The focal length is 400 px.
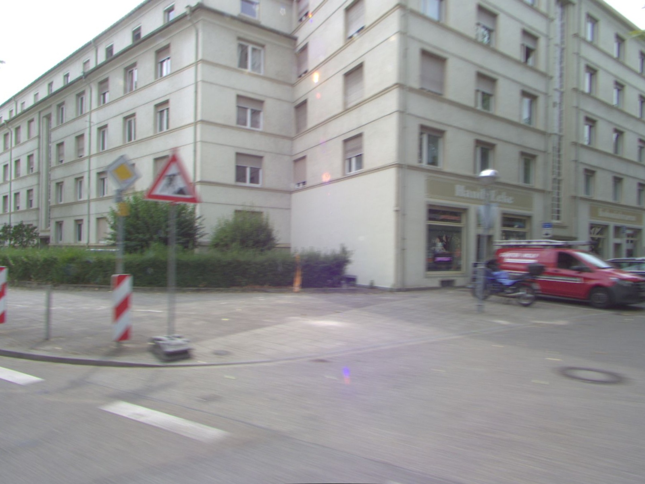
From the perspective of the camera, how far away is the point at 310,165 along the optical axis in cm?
2150

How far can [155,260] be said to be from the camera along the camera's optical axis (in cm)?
1405

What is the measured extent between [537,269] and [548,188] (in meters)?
11.6

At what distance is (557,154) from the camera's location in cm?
2222

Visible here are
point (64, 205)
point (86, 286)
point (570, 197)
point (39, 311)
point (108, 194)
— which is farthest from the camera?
point (64, 205)

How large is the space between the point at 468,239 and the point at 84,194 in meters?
27.3

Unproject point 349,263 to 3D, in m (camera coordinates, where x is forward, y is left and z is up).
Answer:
(14.70, -1.00, -0.78)

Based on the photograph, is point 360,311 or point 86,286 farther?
point 86,286

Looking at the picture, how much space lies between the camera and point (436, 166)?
17017mm

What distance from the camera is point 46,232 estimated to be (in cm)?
3425

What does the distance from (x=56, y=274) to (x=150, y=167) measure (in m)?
9.68

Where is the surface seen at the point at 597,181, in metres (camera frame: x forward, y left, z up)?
(24.11, -16.98, 3.59)

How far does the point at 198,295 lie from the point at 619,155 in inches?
1127

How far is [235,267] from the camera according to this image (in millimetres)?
13913

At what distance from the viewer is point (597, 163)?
78.9 ft

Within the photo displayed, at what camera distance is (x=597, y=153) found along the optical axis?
24.0 meters

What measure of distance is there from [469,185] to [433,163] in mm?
1984

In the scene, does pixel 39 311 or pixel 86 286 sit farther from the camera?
pixel 86 286

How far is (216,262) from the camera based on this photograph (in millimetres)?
13894

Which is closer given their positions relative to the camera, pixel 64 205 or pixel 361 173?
pixel 361 173

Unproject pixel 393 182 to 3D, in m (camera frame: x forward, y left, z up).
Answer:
(15.66, -2.83, 2.28)

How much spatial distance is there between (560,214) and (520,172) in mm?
5203

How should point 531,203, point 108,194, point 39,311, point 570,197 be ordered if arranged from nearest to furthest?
point 39,311 → point 531,203 → point 570,197 → point 108,194
